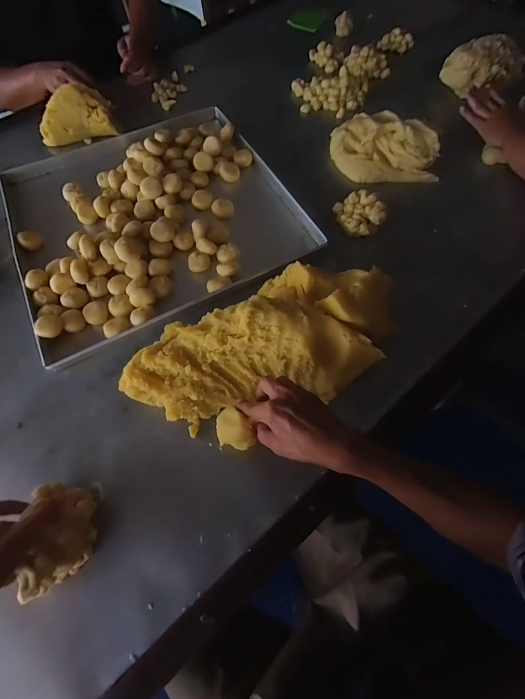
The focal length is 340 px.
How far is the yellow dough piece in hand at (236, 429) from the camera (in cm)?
44.8
